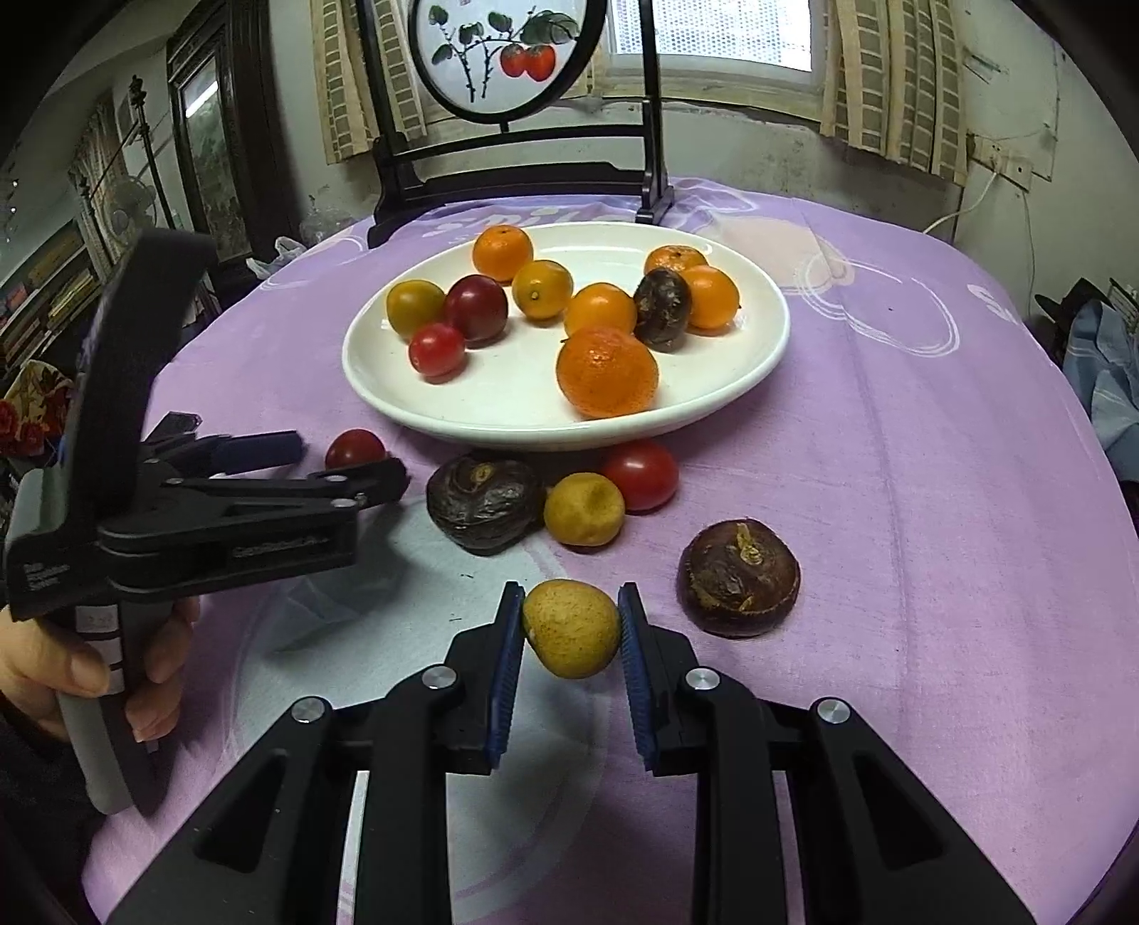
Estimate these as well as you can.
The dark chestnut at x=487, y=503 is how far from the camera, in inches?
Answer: 6.0 in
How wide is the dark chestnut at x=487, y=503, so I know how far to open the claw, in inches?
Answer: 1.6 in
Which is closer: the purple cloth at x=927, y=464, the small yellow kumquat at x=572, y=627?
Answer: the small yellow kumquat
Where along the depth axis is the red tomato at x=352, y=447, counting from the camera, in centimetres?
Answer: 17.8 cm
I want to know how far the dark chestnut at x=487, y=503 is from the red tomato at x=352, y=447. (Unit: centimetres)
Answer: 7.5 cm
